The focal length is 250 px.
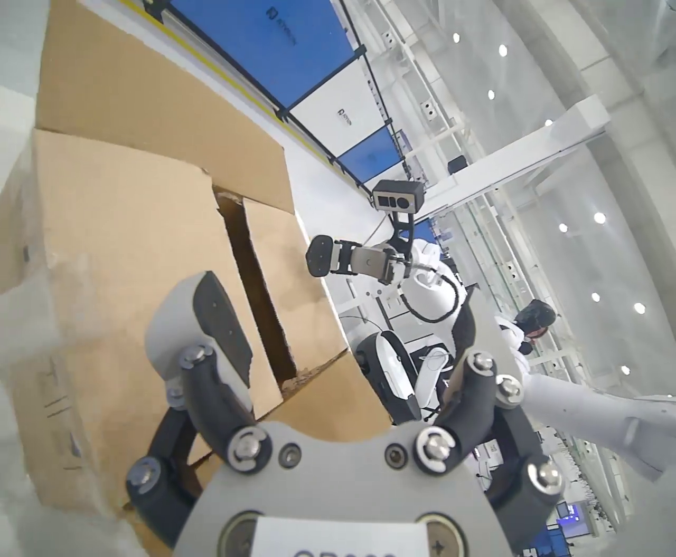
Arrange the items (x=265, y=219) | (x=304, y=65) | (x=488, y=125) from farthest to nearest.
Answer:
(x=488, y=125) > (x=304, y=65) > (x=265, y=219)

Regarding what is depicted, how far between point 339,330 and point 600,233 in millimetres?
6090

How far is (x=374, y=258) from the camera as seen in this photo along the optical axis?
1.150 ft

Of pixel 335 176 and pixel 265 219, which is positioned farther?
pixel 335 176

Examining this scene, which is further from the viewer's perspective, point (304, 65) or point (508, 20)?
point (508, 20)

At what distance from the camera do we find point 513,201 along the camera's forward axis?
5.461m

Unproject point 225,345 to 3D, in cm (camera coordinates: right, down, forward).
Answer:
(-4.2, 2.4, 8.9)

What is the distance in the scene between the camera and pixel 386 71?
4.717 meters

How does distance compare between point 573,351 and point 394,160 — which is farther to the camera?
point 573,351

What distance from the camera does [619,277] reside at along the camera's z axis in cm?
416.7

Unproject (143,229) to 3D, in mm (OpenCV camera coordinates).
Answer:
(-148, -36, 180)

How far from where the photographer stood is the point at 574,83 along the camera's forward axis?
132.13 inches

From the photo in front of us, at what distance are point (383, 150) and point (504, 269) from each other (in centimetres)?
405.6

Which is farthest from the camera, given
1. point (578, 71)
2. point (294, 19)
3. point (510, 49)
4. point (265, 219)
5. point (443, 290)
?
point (510, 49)

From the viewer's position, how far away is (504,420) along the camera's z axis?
74mm

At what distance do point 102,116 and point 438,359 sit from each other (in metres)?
2.037

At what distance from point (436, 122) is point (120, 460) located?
627.9 cm

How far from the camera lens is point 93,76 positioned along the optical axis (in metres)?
0.173

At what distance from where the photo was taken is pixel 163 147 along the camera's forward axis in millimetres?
221

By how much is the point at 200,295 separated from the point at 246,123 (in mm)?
336

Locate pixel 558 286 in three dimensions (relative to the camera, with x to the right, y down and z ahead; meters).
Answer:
(4.489, 0.164, 5.110)

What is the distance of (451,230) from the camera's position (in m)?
5.870

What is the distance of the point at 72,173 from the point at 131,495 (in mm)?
200
